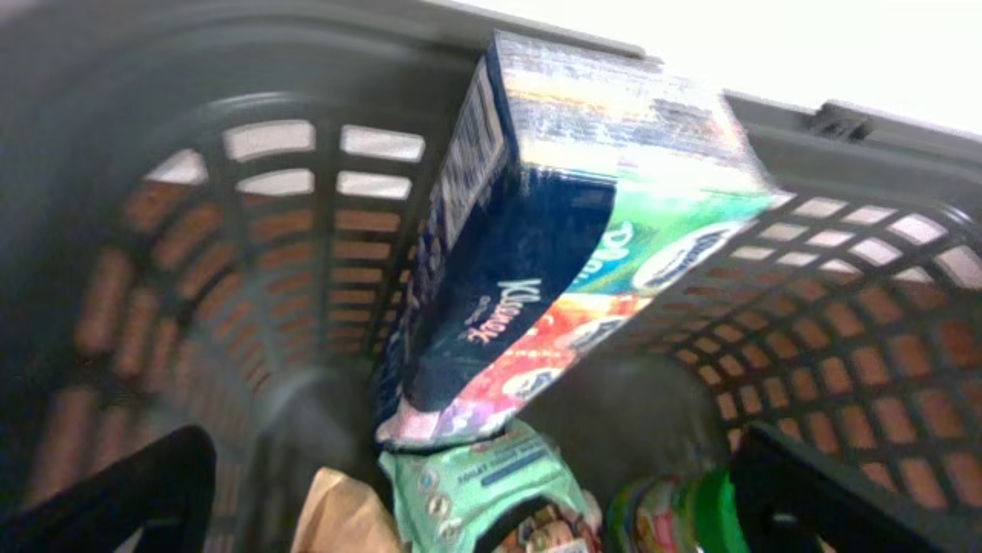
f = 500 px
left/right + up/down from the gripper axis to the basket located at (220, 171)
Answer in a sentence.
The alignment correction needed for the basket located at (220, 171) in the tool frame is 86mm to the left and 33mm up.
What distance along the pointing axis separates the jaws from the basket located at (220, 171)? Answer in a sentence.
For the fingertips to be even with the basket located at (220, 171), the arm must advance 85mm.
